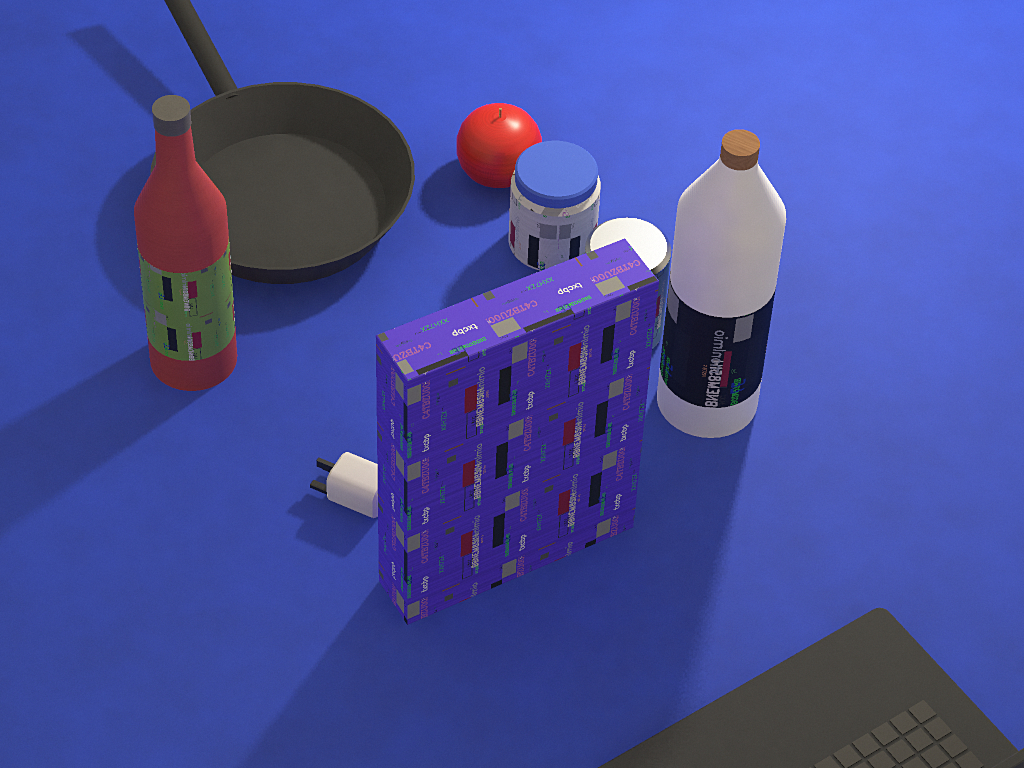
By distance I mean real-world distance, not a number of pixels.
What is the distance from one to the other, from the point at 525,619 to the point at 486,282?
37.2cm

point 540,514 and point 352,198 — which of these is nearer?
point 540,514

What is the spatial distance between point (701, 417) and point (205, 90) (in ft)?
2.025

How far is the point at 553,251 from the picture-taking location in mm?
2414

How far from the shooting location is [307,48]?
8.613ft

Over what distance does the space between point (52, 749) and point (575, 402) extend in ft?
1.600

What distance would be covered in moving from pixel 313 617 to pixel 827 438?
18.73 inches

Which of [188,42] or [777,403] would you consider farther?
[188,42]

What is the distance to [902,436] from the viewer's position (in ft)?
7.642

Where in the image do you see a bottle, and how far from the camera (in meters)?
(184, 260), 2.214 meters

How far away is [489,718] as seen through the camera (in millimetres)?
2129

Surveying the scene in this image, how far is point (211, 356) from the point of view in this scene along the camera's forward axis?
91.06 inches

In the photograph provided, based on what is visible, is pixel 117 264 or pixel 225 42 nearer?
pixel 117 264

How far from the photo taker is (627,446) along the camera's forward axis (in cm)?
216.3

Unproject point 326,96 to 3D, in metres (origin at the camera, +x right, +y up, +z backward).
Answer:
(-0.174, 0.269, -2.526)

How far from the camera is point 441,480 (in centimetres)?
206.4

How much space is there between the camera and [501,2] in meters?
2.677

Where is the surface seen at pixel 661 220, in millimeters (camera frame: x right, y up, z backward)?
(138, 151, -2489)
